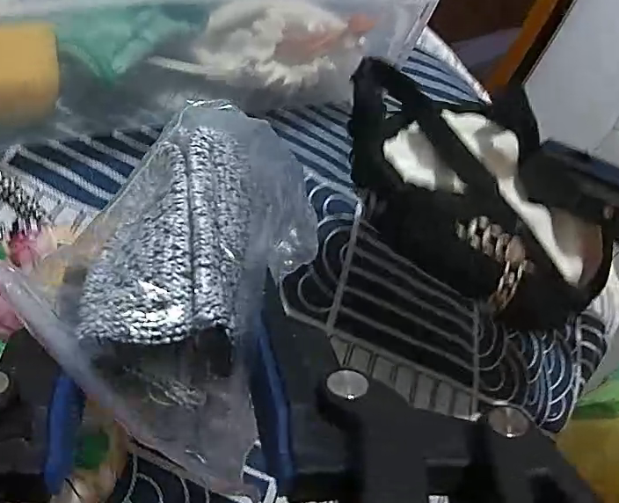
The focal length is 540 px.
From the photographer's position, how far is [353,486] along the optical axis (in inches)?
2.67

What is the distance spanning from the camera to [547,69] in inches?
50.72

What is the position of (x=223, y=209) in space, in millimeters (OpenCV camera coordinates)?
(-17, -8, 108)

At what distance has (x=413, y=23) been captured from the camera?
260mm

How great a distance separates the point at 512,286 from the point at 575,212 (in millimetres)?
51

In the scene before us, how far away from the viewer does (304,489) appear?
0.237 ft

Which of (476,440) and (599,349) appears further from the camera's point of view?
(599,349)

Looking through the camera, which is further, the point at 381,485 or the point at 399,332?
the point at 399,332

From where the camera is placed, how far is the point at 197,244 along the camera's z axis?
10.1 centimetres

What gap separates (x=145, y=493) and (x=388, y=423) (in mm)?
109

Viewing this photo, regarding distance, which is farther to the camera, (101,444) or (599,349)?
(599,349)

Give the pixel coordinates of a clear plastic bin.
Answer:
[389, 8]

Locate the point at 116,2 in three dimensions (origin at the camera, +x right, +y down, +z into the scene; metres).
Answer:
(-0.063, -0.083, 0.158)

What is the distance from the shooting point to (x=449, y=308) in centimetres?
24.2

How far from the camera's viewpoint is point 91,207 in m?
0.197

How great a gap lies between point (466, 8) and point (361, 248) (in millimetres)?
2178

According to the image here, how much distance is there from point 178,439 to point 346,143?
0.202 metres

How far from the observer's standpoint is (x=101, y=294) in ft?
0.305
